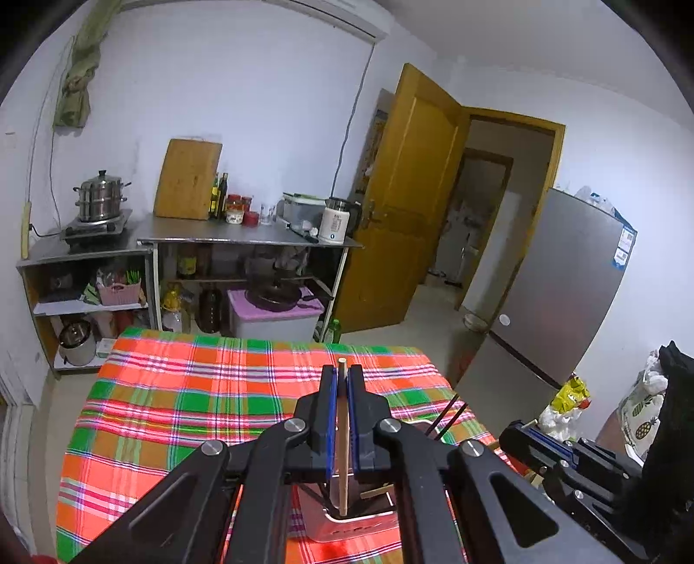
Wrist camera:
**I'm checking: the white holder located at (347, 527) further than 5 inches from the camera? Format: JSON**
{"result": true}

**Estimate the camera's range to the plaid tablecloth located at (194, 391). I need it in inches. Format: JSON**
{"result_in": 15.2}

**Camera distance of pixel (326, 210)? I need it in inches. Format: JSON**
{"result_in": 53.4}

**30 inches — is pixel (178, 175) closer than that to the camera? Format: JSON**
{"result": false}

